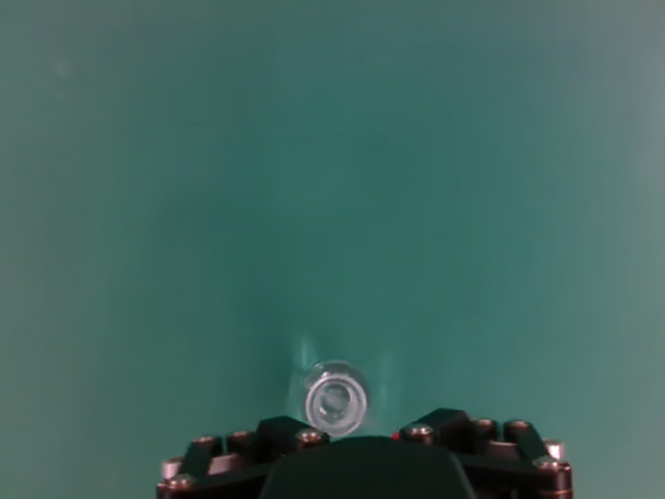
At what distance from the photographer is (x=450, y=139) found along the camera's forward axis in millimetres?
464

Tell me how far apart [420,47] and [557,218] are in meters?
0.16

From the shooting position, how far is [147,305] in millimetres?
451

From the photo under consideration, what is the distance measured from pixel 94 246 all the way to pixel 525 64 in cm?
34.3

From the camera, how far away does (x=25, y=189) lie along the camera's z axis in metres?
0.46

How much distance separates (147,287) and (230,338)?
69mm

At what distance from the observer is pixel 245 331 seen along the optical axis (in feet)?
1.47

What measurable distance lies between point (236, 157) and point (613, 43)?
300 mm

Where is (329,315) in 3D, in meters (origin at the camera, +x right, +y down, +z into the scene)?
(-0.002, 0.047, 0.450)

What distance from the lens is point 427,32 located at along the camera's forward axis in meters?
0.47

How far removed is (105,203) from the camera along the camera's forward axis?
45.8 cm

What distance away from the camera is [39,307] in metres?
0.45

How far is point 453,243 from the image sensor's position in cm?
45.6

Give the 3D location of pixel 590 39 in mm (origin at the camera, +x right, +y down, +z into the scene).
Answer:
(198, -161, 473)

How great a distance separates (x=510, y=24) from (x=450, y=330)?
237mm

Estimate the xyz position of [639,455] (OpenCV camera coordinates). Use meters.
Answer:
(0.222, 0.149, 0.441)

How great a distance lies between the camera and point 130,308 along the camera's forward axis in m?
0.45

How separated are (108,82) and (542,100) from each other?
32.0 cm

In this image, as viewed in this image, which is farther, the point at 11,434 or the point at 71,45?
the point at 71,45
